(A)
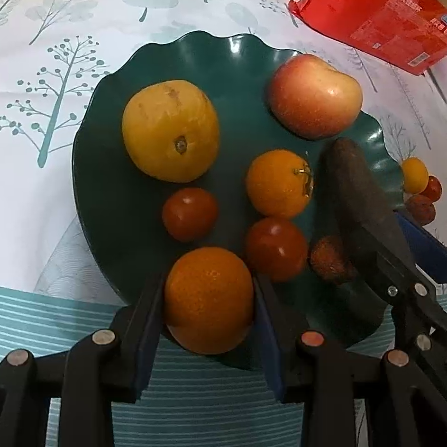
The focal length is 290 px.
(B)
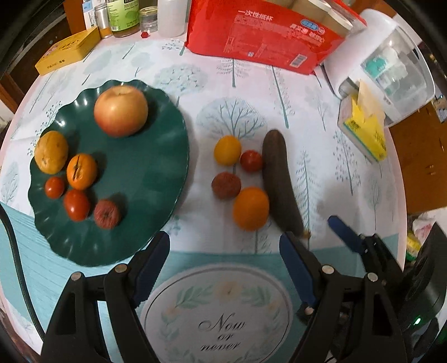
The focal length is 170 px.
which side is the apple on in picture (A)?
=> right
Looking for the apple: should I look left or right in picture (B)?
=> left
